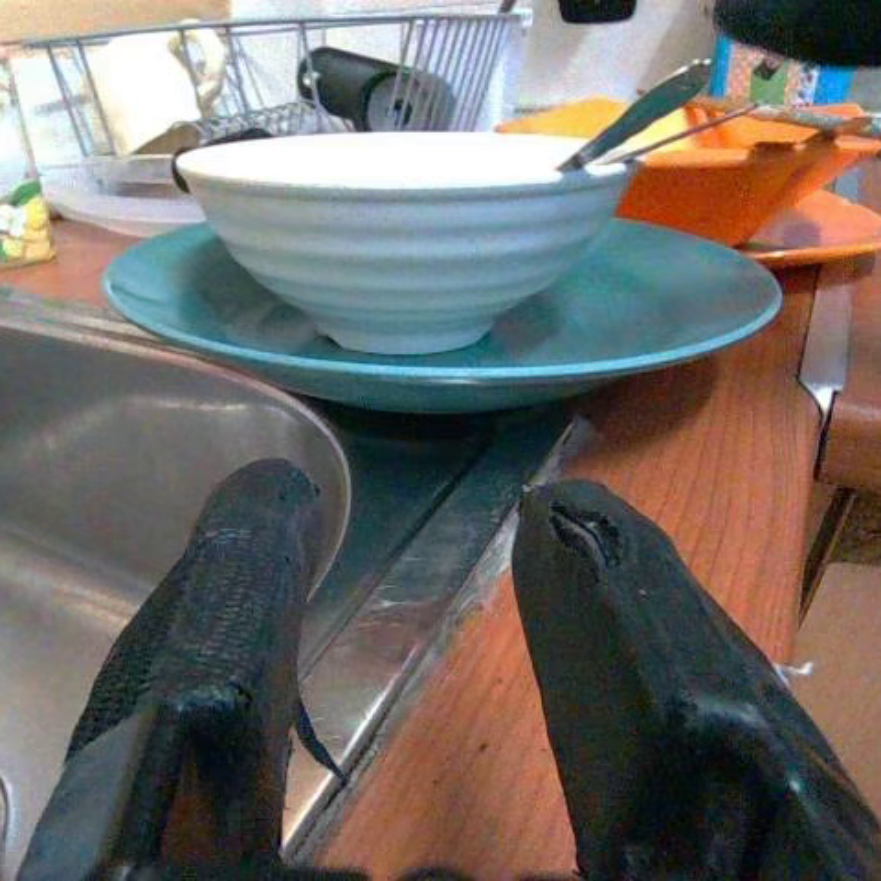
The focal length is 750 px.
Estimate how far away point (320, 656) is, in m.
0.160
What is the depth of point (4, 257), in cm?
44.5
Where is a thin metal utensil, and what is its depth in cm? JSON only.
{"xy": [687, 81], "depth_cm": 17.0}
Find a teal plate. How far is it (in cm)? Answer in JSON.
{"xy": [656, 298], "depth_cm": 28.7}
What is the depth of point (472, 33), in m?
0.600
